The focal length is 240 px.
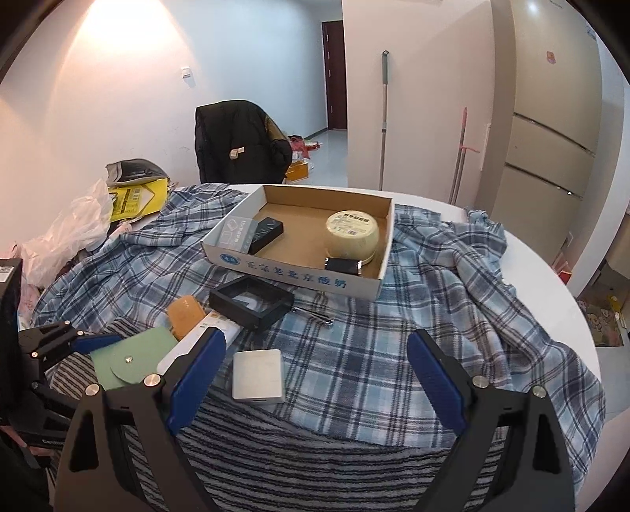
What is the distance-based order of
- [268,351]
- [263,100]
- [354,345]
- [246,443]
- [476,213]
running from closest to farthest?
[246,443], [268,351], [354,345], [476,213], [263,100]

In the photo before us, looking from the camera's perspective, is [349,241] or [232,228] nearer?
[349,241]

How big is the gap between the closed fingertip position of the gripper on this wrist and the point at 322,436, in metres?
0.111

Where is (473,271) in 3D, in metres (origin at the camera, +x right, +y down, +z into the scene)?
(0.201, 0.011, 0.256)

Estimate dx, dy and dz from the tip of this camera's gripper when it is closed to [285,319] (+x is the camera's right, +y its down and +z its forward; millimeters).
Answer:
(-33, 27, 137)

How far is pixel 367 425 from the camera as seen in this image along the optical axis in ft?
0.571

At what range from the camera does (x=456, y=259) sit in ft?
0.910

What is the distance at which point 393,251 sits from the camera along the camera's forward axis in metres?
0.340

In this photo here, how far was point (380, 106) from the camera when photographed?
4.149ft

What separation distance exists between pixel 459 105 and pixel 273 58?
234.9 centimetres

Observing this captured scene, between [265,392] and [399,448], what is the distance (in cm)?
12.3

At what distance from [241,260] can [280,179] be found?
1.399 m

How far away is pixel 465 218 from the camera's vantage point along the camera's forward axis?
0.403 meters

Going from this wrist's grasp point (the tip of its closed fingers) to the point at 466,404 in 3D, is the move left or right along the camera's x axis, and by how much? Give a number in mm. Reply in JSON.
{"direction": "right", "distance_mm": 48}

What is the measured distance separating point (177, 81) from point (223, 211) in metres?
1.839

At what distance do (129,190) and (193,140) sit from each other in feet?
5.063

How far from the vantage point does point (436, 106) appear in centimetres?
110.2

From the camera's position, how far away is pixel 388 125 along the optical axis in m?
1.326

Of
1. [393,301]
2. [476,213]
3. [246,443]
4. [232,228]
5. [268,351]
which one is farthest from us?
[476,213]

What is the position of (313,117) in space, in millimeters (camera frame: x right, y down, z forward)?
(-5, -2381, 3453)

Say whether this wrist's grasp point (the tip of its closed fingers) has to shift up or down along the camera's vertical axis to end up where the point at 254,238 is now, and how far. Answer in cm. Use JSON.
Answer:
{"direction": "up", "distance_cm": 7.2}

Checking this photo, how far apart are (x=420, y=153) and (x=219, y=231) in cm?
146.8

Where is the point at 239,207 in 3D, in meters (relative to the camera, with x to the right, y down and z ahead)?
(-0.122, -0.092, 0.379)

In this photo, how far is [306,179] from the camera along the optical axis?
234.2cm

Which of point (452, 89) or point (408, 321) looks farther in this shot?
point (452, 89)

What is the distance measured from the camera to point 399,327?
0.785 ft

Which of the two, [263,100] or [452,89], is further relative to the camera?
[263,100]
